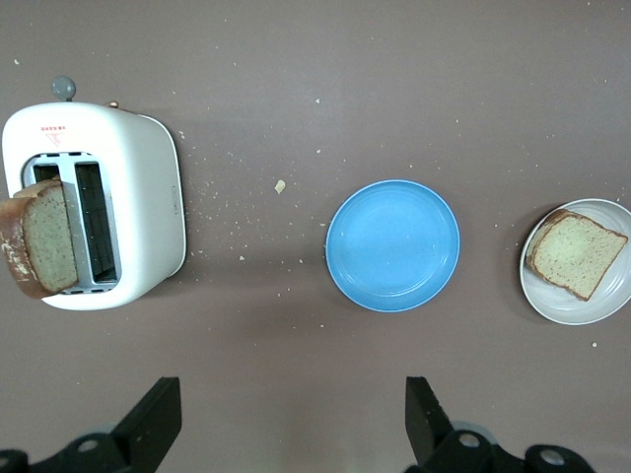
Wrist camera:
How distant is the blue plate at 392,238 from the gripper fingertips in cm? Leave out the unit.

43.8

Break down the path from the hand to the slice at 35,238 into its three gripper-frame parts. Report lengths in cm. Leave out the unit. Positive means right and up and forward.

[-24.9, 4.8, 18.7]

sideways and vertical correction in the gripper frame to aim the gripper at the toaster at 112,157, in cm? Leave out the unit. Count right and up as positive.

[-20.3, 12.8]

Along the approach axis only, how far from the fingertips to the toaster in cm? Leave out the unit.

24.0

